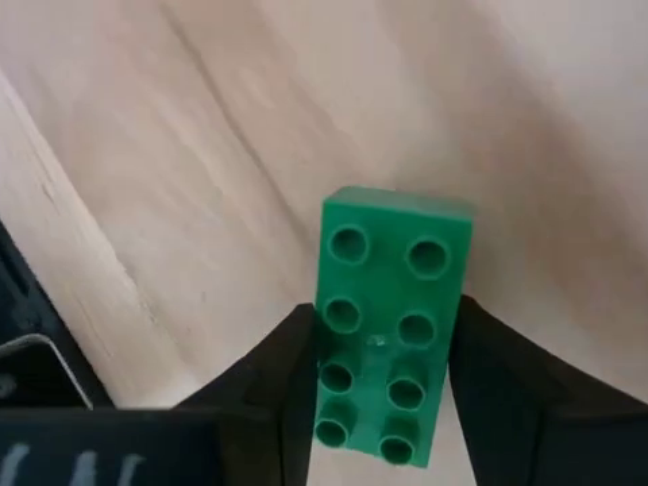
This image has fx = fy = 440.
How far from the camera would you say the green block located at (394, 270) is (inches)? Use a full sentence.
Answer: Measured from the camera, the green block located at (394, 270) is 4 inches away.
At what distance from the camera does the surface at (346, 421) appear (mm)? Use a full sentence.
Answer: The surface at (346, 421) sits 99 millimetres from the camera.
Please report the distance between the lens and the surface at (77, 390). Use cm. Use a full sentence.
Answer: Along the camera's viewing axis, the surface at (77, 390) is 17 centimetres out.
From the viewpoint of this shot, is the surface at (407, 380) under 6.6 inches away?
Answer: Yes
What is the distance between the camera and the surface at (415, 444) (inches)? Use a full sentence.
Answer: The surface at (415, 444) appears at a camera distance of 4 inches.
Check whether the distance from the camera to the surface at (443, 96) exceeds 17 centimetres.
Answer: No
